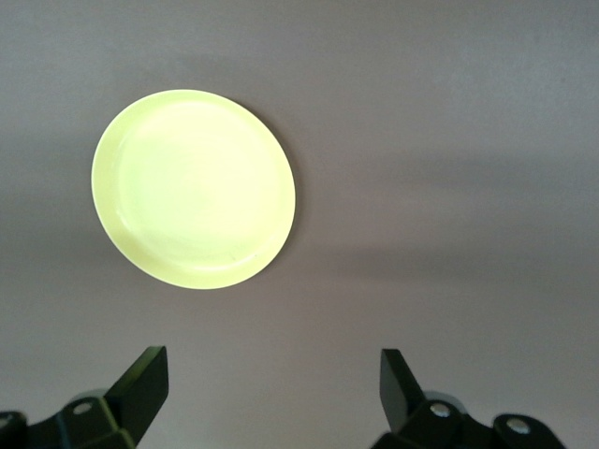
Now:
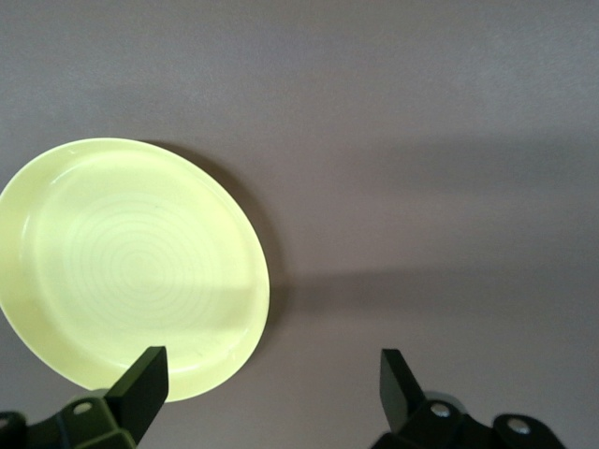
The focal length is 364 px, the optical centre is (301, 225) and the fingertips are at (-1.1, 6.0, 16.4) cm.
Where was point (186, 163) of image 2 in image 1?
[251, 116]
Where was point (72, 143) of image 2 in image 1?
[169, 91]
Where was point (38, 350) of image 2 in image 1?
[119, 245]
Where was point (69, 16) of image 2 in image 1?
[173, 0]
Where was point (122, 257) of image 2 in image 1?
[187, 179]
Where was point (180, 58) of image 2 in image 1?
[250, 40]
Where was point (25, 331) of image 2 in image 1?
[109, 227]
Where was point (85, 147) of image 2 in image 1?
[177, 95]
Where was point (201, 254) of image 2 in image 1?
[247, 185]
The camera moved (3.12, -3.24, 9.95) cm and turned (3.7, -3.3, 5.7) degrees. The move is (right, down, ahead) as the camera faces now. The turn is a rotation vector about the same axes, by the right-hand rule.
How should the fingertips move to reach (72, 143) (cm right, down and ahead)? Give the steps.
Same point in image 1: (169, 91)
Lens distortion: small
With the camera's turn undone = (169, 91) rotated by (-3.7, 3.3, -5.7) degrees = (184, 131)
Shift in x = 184 - 72 = 112 px
Pixels from centre = 184 - 301 = -117 px
Depth = (focal length * move right - pixels from centre * move ahead) / shift = (364 * 3.12 - (-117) * 9.95) / 112 = (1135.68 - (-1164.15)) / 112 = 2299.83 / 112 = 20.5 cm
Right of the camera ~ -13.1 cm
Down from the camera ~ -4.7 cm
From the fingertips = (right, down, depth) - fingertips = (-13.1, -4.7, 20.5) - (-1.1, 6.0, 16.4) = (-12.0, -10.7, 4.1) cm
Between the fingers? no
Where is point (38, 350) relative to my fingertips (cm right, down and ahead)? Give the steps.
Same point in image 1: (119, 245)
Lens distortion: small
With the camera's turn undone = (119, 245) rotated by (-3.7, 3.3, -5.7) degrees = (147, 284)
Shift in x = 147 - 38 = 109 px
Pixels from centre = 147 - 301 = -154 px
Depth = (focal length * move right - pixels from centre * move ahead) / shift = (364 * 3.12 - (-154) * 9.95) / 109 = (1135.68 - (-1532.3)) / 109 = 2667.98 / 109 = 24.5 cm
Right of the camera ~ -18.0 cm
Down from the camera ~ 8.5 cm
From the fingertips = (right, down, depth) - fingertips = (-18.0, 8.5, 24.5) - (-1.1, 6.0, 16.4) = (-16.9, 2.5, 8.1) cm
Between the fingers? no
